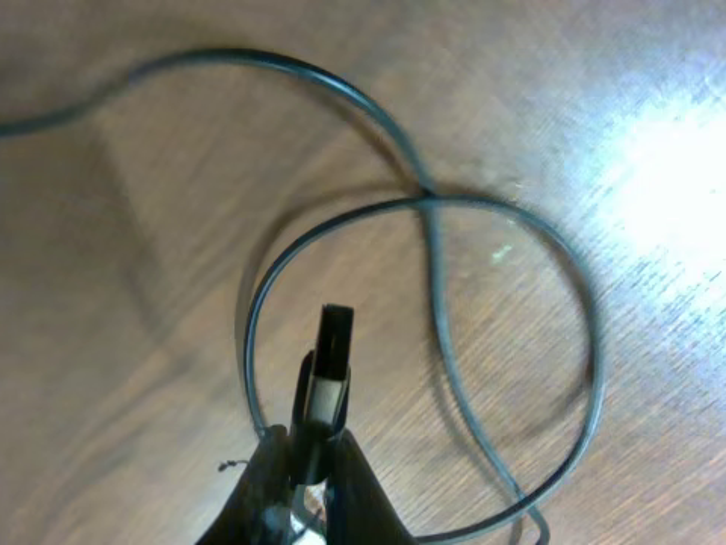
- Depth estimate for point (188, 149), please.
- 14.9 cm
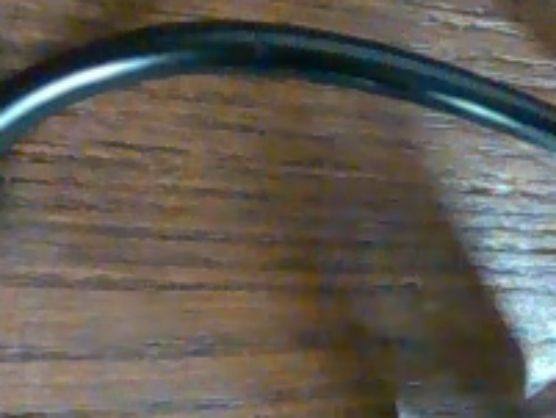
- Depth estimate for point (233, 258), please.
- 8.3 cm
